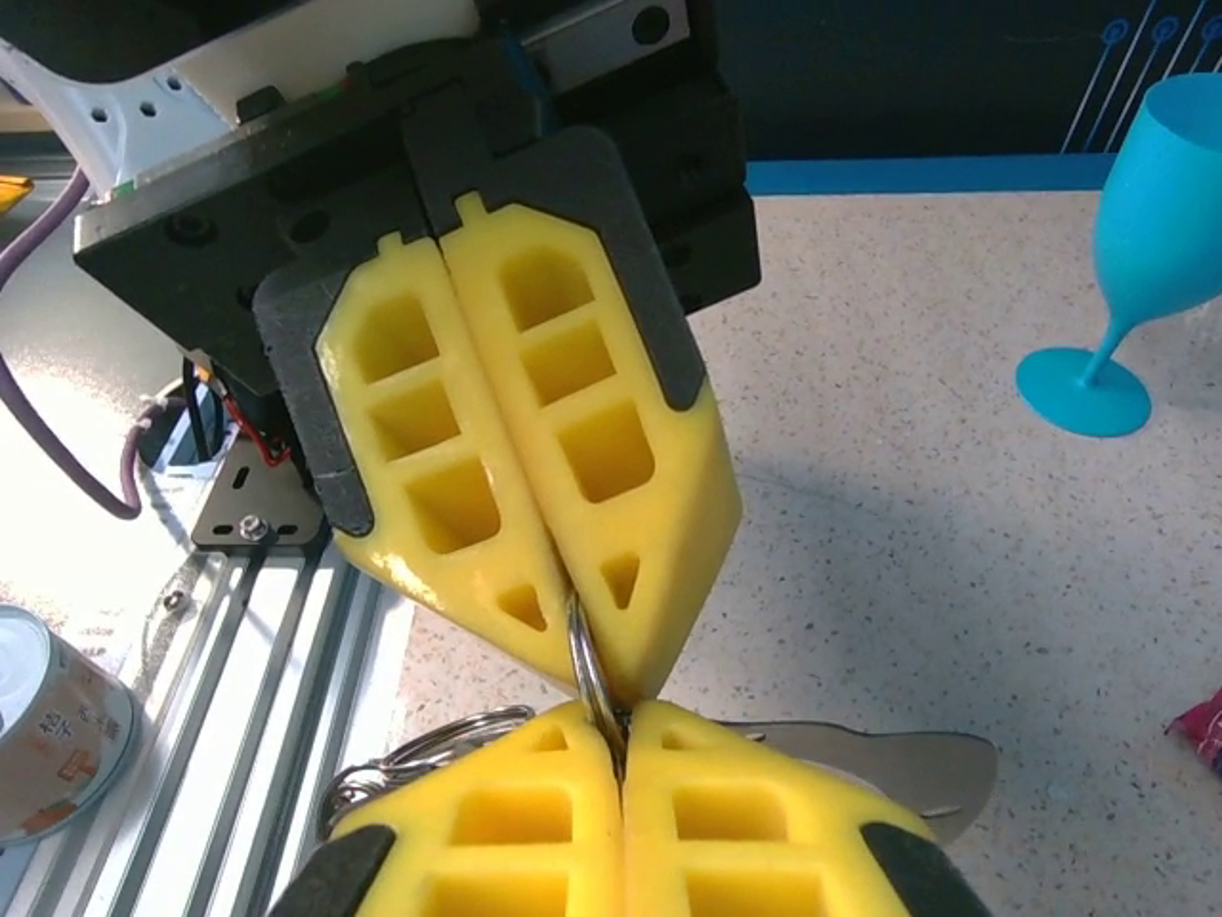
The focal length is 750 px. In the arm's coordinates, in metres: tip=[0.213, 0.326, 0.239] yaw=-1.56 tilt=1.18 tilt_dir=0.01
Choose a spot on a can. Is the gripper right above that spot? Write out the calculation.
Can: pixel (65, 715)
Where the gripper would land: (624, 743)
Offset right in the image ≈ -0.216 m
Offset up in the image ≈ 0.081 m
Image right, in the arm's axes = (cos(yaw), sin(yaw)) = (cos(-1.56), sin(-1.56)) = (0.011, -1.000)
Image up, in the arm's axes = (-sin(yaw), cos(yaw)) = (1.000, 0.011)
Move = offset right × image right + offset up × image up = -0.216 × (0.011, -1.000) + 0.081 × (1.000, 0.011) = (0.079, 0.217) m
New position = tip + move = (0.213, 0.326) + (0.079, 0.217) = (0.292, 0.543) m
Distance to move = √(0.079² + 0.217²) = 0.231 m
Lined up (within 0.02 m)? 0.231 ≥ 0.02, so no
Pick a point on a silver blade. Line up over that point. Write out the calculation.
Silver blade: pixel (940, 774)
Where the gripper would land: (624, 743)
Offset right in the image ≈ 0.129 m
Offset up in the image ≈ 0.070 m (as if seen from straight overhead; perspective puts the point's pixel below the landing spot)
Image right, in the arm's axes = (cos(yaw), sin(yaw)) = (cos(-1.56), sin(-1.56)) = (0.011, -1.000)
Image up, in the arm's axes = (-sin(yaw), cos(yaw)) = (1.000, 0.011)
Move = offset right × image right + offset up × image up = 0.129 × (0.011, -1.000) + 0.070 × (1.000, 0.011) = (0.071, -0.128) m
New position = tip + move = (0.213, 0.326) + (0.071, -0.128) = (0.284, 0.198) m
Distance to move = √(0.071² + (-0.128)²) = 0.146 m
Lined up before the move (within 0.02 m)? 0.146 ≥ 0.02, so no
